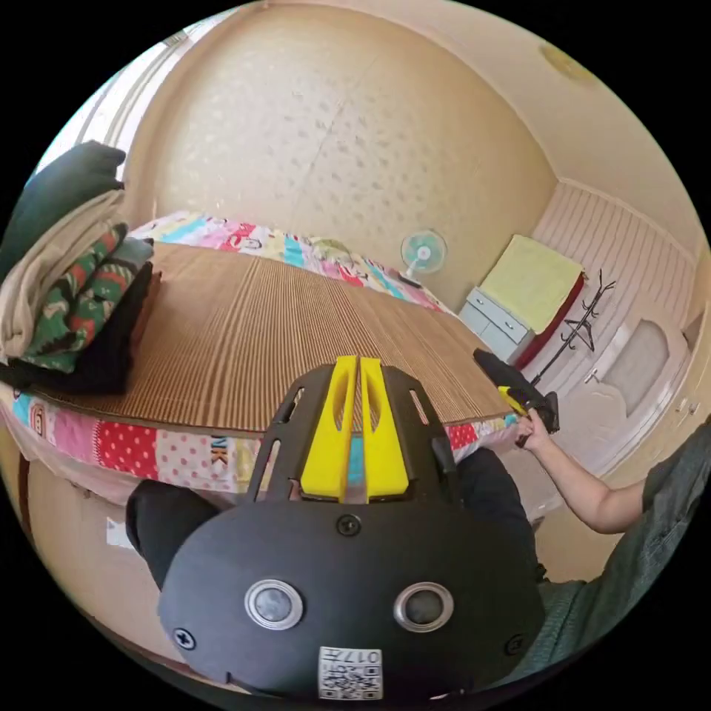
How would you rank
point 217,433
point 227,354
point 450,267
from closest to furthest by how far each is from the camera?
point 217,433
point 227,354
point 450,267

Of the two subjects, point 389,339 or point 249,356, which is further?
point 389,339

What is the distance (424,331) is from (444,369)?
0.301 meters

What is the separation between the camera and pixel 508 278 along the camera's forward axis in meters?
2.137

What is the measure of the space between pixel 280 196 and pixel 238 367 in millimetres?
1652

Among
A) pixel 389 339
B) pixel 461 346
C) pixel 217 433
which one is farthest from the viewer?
pixel 461 346

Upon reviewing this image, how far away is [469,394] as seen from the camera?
2.371 feet

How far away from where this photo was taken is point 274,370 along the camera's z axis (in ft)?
1.439

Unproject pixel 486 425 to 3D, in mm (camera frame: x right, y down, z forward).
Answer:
(446, 216, 622)

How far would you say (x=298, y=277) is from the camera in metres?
0.891

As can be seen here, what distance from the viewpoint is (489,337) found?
225.3cm

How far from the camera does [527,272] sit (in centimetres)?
190.9

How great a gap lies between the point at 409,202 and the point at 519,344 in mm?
1924

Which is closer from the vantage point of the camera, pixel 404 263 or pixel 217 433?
pixel 217 433

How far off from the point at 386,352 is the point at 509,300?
2.393m

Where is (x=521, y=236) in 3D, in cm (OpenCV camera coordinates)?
(217.1, -167.9, 195.1)

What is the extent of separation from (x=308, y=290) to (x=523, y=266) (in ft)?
8.870

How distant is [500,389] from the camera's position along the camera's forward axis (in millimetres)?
871

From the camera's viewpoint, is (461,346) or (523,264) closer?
(461,346)

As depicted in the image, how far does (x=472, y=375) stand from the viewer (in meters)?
0.866

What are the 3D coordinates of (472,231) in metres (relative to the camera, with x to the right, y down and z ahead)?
(1.356, -1.549, 1.951)

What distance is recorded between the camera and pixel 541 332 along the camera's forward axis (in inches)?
70.29

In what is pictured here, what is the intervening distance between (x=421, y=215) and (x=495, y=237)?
1164 mm
